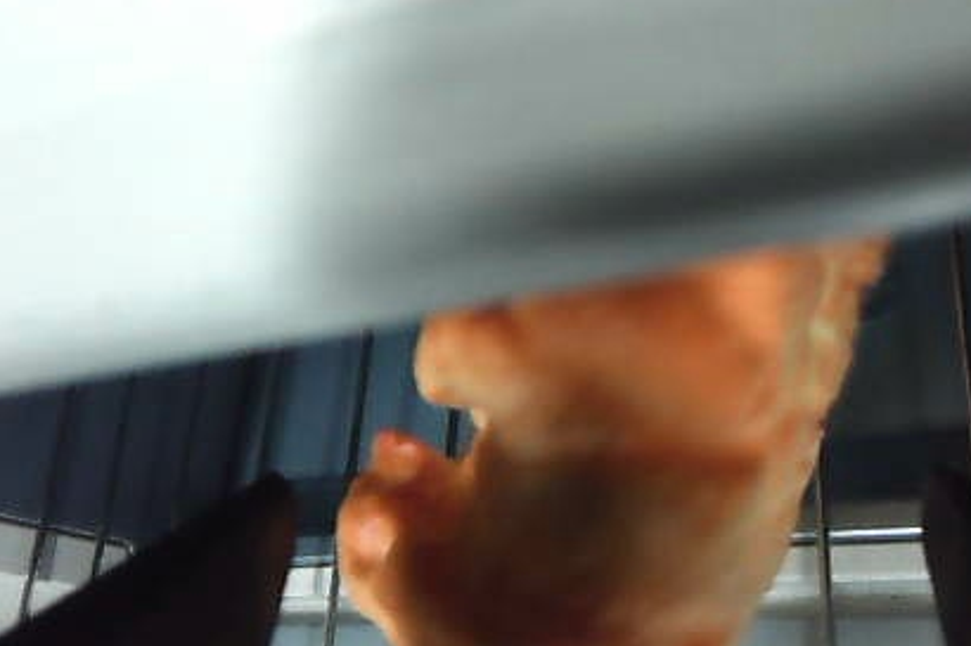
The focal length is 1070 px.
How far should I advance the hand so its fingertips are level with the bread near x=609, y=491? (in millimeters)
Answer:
6
